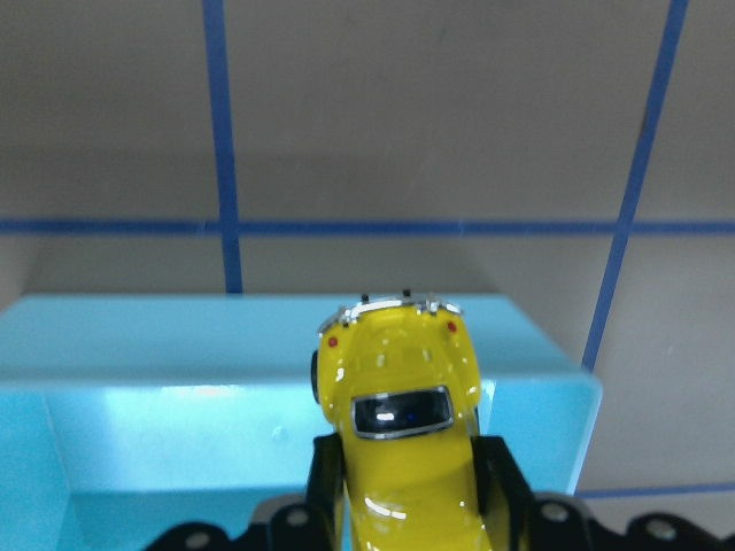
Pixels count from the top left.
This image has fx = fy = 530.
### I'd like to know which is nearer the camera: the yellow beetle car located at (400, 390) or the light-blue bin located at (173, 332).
The yellow beetle car, by the look of it.

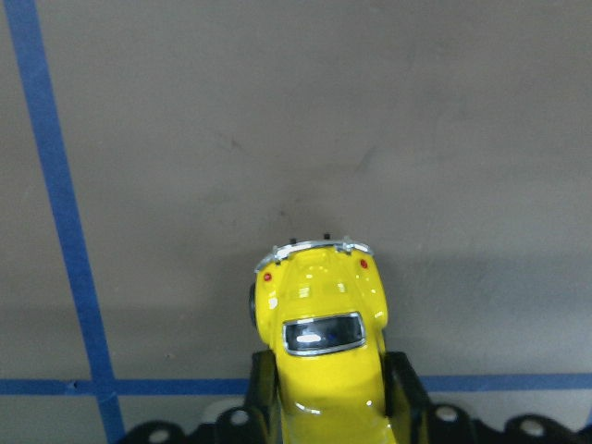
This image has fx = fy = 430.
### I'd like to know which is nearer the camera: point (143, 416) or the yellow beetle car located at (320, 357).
The yellow beetle car located at (320, 357), by the look of it.

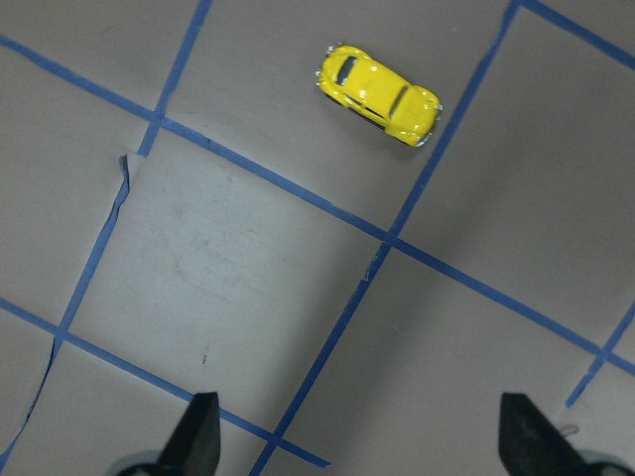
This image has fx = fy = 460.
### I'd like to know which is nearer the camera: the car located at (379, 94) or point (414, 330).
The car located at (379, 94), by the look of it.

